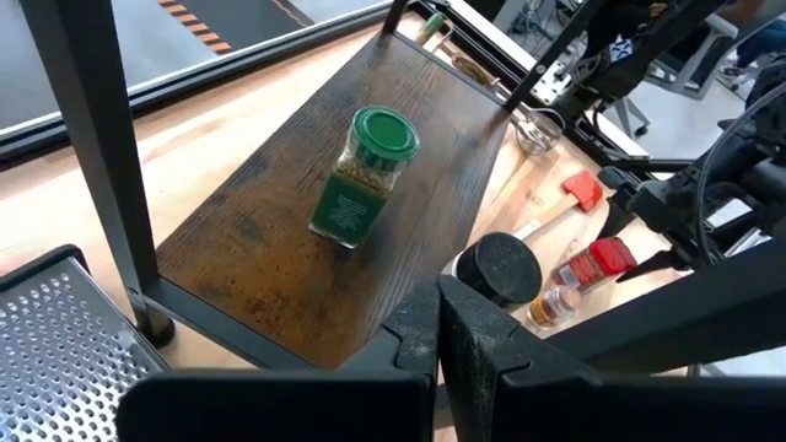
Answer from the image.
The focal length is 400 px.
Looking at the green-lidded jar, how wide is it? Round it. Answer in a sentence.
It measures about 4 centimetres.
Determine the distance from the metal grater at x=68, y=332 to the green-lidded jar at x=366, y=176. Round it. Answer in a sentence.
It comes to 22 centimetres.
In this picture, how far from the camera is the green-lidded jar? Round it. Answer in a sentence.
Its depth is about 25 centimetres.
